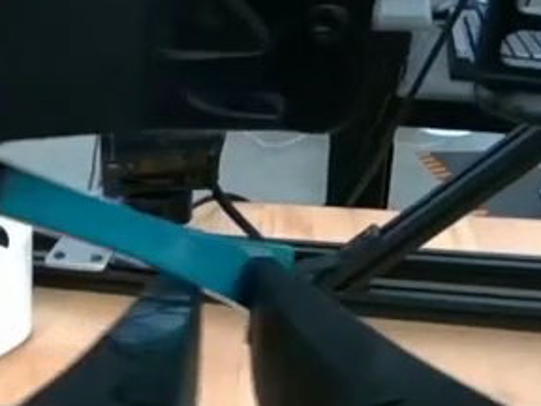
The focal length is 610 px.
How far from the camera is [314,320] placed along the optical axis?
0.08m

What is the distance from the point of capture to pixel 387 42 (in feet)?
2.89

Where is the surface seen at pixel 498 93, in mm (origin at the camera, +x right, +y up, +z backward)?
(39, 20, -115)

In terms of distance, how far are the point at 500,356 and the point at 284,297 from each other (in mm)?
377

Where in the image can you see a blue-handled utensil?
(106, 226)

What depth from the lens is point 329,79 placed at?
94 millimetres

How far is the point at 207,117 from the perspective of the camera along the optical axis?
0.08m

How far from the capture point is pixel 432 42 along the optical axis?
0.89m

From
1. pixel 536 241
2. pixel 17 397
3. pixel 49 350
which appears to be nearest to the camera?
pixel 17 397

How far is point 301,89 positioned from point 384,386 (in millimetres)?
46

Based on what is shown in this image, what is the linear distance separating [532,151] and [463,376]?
144 mm

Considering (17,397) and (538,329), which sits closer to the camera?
(17,397)

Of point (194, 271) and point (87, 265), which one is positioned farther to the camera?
point (87, 265)

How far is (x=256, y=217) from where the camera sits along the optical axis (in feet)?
1.96

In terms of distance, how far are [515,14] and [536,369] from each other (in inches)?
13.93

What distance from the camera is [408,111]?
86.5 cm

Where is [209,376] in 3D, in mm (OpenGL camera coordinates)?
(-40, -110, -387)

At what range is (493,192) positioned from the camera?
39.5 centimetres
